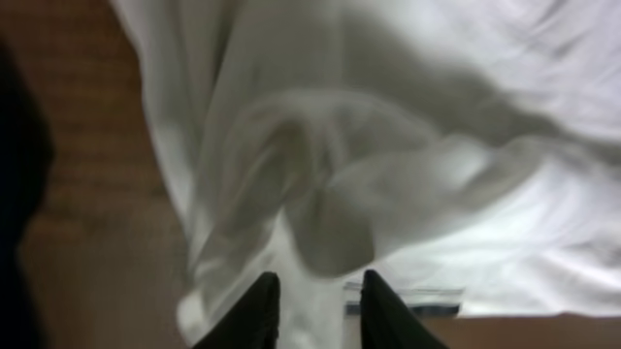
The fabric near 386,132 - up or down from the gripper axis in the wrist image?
Move up in the image.
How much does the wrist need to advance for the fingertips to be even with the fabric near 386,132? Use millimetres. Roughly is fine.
I'd say 79 mm.
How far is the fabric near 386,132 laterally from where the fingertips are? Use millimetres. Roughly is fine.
It's 37 mm to the right.
